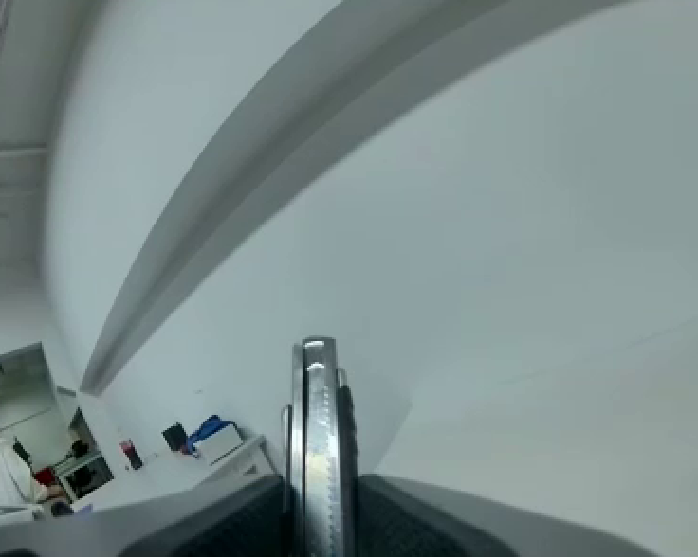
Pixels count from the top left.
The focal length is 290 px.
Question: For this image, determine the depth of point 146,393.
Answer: 1348 mm

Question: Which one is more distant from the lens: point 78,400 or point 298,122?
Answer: Point 78,400

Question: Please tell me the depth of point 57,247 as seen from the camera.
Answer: 1472 mm

